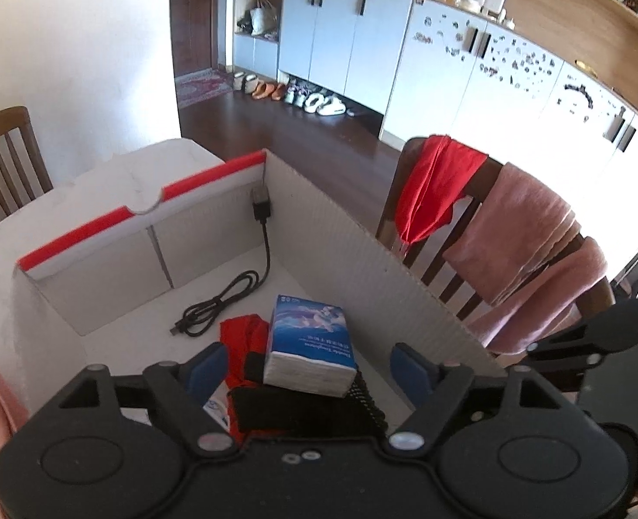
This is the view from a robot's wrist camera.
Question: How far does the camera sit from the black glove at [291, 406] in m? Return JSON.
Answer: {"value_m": 0.174}

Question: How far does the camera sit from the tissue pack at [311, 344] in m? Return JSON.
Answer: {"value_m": 0.187}

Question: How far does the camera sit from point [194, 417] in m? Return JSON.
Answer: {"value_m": 0.065}

